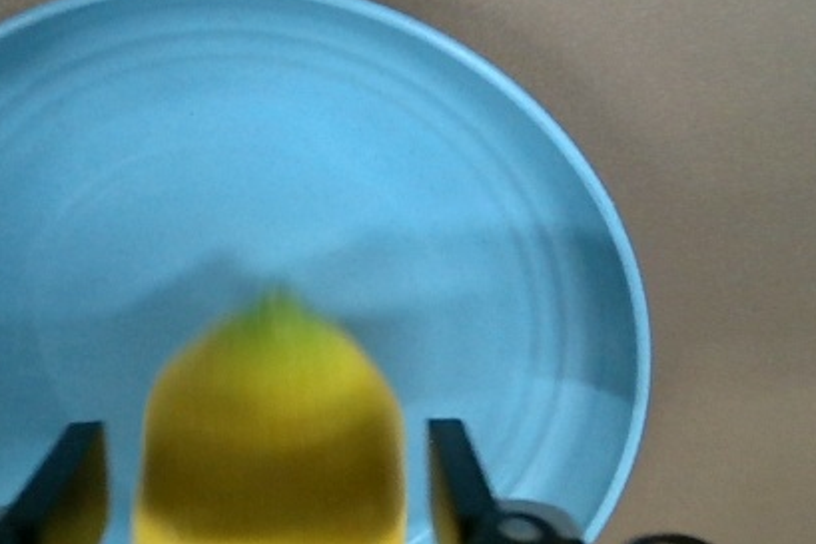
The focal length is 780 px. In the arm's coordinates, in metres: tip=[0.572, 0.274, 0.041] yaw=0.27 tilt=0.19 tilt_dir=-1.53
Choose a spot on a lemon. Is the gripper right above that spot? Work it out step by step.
Lemon: at (272, 483)
Where the gripper would land: (267, 447)
Offset right in the picture ≈ 0.003 m
Offset up in the picture ≈ 0.010 m (measured in the arm's xy plane; from this camera angle, the point appears below the landing spot)
Picture right, in the arm's axes = (cos(yaw), sin(yaw)) = (cos(0.27), sin(0.27)) = (0.964, 0.267)
Picture up, in the arm's axes = (-sin(yaw), cos(yaw)) = (-0.267, 0.964)
Move = offset right × picture right + offset up × picture up = 0.003 × (0.964, 0.267) + 0.010 × (-0.267, 0.964) = (0.000, 0.010) m
Target = tip + move = (0.572, 0.274) + (0.000, 0.010) = (0.572, 0.284) m
Distance to move = √(0.000² + 0.010²) = 0.010 m
Lined up (within 0.02 m)? 0.010 < 0.02, so yes
